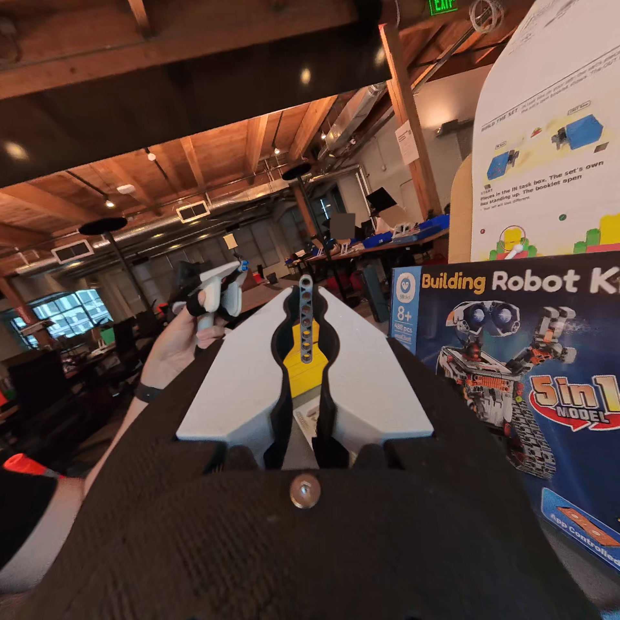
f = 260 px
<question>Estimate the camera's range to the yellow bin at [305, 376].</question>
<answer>approximately 23.4 inches</answer>
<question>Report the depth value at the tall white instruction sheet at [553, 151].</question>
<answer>approximately 10.4 inches</answer>
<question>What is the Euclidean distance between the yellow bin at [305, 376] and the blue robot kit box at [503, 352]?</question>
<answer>approximately 16.2 inches</answer>
